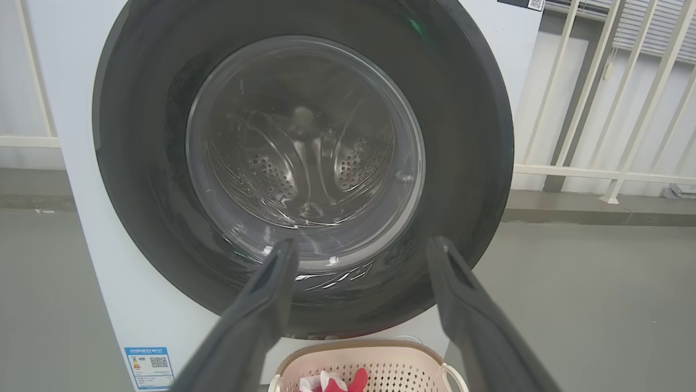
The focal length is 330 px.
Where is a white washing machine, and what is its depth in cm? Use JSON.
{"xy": [280, 105], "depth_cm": 42.5}
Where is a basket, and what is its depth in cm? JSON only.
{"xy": [407, 370], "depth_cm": 56.5}
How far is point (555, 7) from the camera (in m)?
1.27
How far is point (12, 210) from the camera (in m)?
1.03
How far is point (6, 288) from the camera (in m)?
0.75
